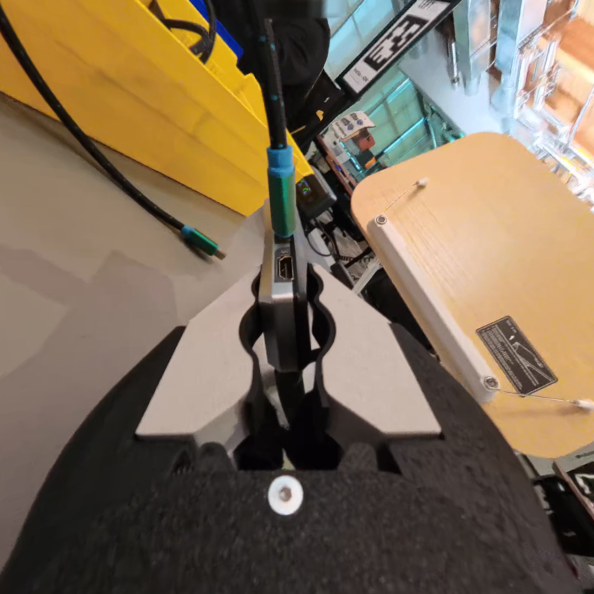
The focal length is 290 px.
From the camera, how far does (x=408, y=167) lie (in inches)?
14.54

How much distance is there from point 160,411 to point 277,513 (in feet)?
0.119

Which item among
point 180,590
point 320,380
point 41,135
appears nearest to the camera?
point 180,590

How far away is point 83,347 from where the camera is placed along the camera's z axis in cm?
13.8

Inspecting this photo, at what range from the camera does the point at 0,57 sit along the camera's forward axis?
165 mm

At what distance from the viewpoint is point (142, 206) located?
230 mm

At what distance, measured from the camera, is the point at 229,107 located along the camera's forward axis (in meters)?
0.237

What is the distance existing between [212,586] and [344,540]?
0.020m

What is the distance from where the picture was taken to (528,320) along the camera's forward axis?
293 millimetres

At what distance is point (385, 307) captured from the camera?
1.744 metres

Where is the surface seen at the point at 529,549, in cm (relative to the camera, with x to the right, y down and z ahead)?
(3.8, 4.1, 4.7)

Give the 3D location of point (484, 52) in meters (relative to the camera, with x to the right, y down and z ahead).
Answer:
(2.590, -3.381, 4.032)

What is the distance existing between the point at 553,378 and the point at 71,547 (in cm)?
35.9

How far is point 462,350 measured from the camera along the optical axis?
265 mm

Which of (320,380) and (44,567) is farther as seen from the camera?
(320,380)

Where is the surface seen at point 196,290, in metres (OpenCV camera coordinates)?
(-0.080, -0.005, 0.225)

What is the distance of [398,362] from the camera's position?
0.081m

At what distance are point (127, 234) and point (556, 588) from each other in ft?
0.788

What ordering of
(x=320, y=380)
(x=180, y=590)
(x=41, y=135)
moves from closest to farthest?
1. (x=180, y=590)
2. (x=320, y=380)
3. (x=41, y=135)

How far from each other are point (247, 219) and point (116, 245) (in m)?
0.210

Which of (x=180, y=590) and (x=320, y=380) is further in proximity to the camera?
(x=320, y=380)

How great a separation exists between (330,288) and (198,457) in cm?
7.3
